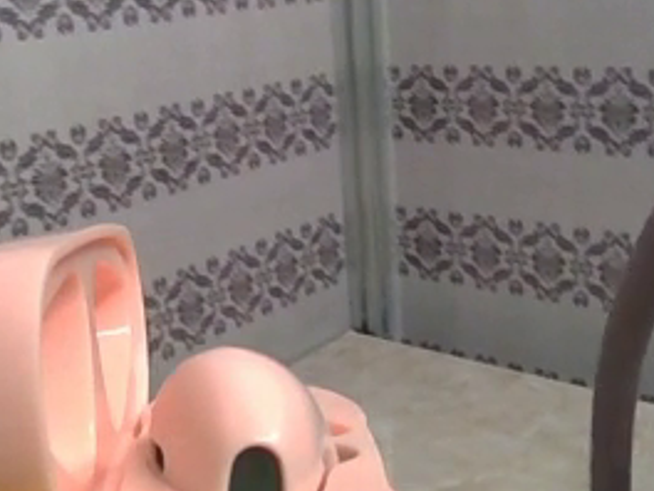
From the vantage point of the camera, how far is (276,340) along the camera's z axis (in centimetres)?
88.5

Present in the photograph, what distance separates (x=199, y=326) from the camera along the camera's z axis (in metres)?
0.808

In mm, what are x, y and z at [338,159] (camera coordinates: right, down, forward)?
(9, -81, 925)

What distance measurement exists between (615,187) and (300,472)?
0.767m

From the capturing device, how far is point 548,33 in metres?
0.797

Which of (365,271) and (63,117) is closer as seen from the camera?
(63,117)

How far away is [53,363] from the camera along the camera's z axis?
0.074 m

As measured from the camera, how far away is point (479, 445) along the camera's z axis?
2.297 ft

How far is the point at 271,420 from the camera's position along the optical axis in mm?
68

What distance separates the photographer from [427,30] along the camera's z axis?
0.867m

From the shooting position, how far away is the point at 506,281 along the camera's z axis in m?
0.884

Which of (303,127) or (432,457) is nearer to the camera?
(432,457)

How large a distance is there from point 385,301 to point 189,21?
0.347m

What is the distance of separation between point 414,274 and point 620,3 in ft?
1.034

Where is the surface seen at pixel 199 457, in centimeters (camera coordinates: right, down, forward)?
(-0.9, 1.5, 6.7)

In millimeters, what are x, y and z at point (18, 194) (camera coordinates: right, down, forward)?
(-212, -35, 655)

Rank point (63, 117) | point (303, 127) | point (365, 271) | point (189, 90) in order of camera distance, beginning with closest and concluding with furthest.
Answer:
point (63, 117), point (189, 90), point (303, 127), point (365, 271)

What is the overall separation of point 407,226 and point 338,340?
0.129 meters

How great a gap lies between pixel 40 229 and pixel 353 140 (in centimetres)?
34.4

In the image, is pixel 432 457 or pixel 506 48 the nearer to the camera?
pixel 432 457

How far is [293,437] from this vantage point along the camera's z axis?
0.068 metres

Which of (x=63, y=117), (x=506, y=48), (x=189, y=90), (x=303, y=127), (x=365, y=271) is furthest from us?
(x=365, y=271)

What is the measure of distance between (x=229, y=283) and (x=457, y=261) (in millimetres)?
219
